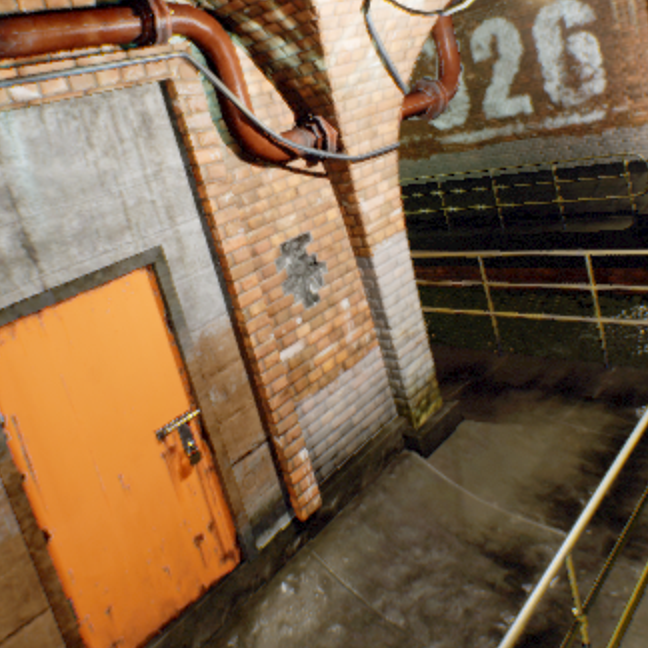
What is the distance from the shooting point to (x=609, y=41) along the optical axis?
11691mm

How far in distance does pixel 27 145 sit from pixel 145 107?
766mm

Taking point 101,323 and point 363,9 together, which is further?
point 363,9

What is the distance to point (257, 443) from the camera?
4596 millimetres

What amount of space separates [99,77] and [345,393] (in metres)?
3.05

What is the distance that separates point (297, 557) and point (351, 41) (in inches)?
144

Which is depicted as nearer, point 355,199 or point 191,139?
point 191,139

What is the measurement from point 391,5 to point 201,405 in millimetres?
3027

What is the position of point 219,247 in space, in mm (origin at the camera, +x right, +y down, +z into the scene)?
(-695, -528, 4178)

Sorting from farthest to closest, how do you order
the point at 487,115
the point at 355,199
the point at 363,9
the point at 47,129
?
the point at 487,115 → the point at 355,199 → the point at 363,9 → the point at 47,129

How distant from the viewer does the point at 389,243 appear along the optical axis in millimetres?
5271

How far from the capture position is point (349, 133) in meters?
4.67

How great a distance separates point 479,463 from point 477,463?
0.02 m

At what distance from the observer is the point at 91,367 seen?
3709 mm

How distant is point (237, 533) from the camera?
4.56 metres

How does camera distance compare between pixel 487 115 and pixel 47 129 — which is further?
pixel 487 115

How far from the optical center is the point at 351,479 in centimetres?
529

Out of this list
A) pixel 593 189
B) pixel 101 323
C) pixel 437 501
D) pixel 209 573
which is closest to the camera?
pixel 101 323

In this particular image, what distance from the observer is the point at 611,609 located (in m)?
4.41

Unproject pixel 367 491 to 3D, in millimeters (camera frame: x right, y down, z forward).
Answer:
(333, 1263, 5359)

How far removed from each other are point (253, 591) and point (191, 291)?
2080 mm

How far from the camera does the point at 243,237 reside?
426cm

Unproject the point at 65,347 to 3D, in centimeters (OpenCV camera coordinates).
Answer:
(-143, 10, 359)
